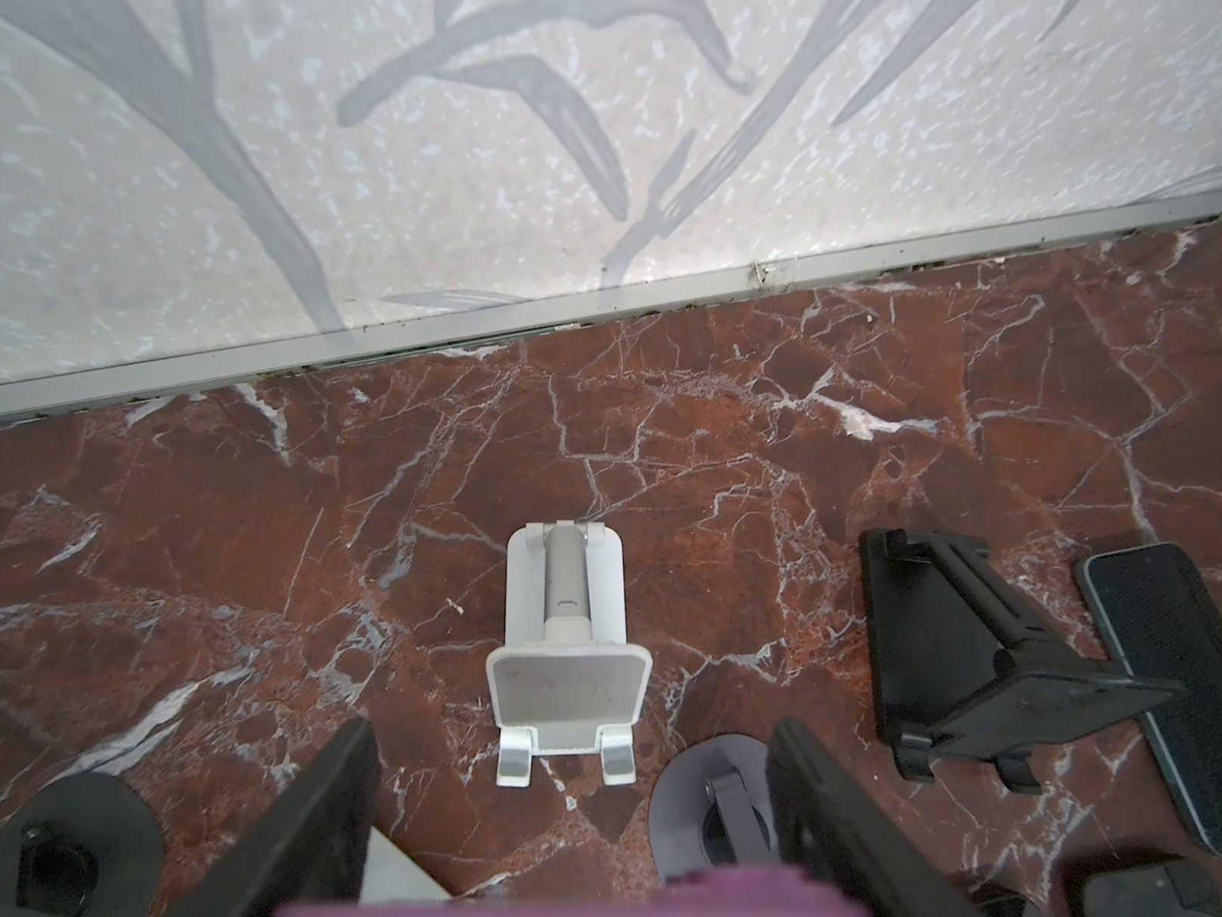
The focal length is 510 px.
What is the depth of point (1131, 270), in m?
0.396
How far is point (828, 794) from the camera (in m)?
0.075
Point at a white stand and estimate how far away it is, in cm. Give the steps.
Pixel: (569, 673)
Edge pixels: (490, 654), (647, 651)
Size in pixels = sqrt((647 - 490)^2 + (654 - 651)^2) = 157 px
Physical size ≈ 6.0 cm
Depth = focal length * physical size / size in pixels = 510 * 6.0 / 157 = 19.5 cm
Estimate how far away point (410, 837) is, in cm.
25.6
